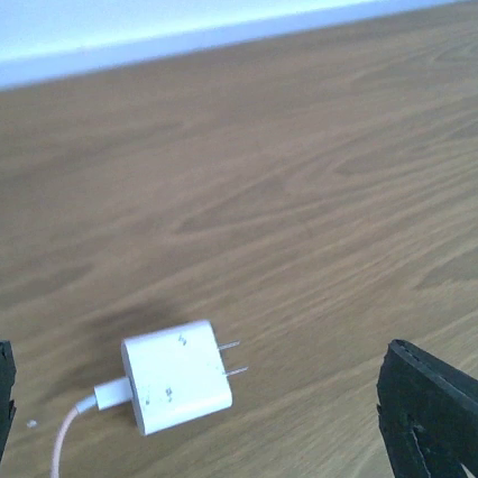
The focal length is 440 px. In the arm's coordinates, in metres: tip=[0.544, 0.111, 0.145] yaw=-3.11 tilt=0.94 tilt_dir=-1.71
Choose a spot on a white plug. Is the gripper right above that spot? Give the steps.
White plug: pixel (176, 377)
Spot straight below the gripper: (138, 405)
Gap right in the picture ~ 0.016 m
Gap up in the picture ~ 0.012 m
Picture right, in the arm's axes = (cos(yaw), sin(yaw)) = (cos(-3.11), sin(-3.11)) = (-1.000, -0.032)
Picture up, in the arm's axes = (-sin(yaw), cos(yaw)) = (0.032, -1.000)
Move = gap right * picture right + gap up * picture up = 0.016 * (-1.000, -0.032) + 0.012 * (0.032, -1.000) = (-0.016, -0.013) m
New position = tip + move = (0.544, 0.111) + (-0.016, -0.013) = (0.528, 0.098) m
Distance to move = sqrt((-0.016)**2 + (-0.013)**2) = 0.021 m
Lined up (within 0.02 m)? 0.021 >= 0.02, so no
